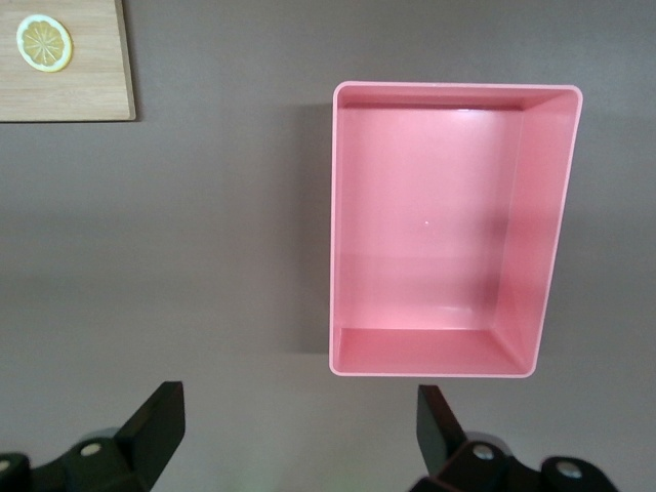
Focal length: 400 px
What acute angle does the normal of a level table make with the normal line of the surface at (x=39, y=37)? 0 deg
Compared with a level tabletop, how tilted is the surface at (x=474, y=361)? 88 deg
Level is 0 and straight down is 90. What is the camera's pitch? 74 deg
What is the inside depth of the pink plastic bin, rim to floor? 9.7 cm
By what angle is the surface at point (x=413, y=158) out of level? 0 deg
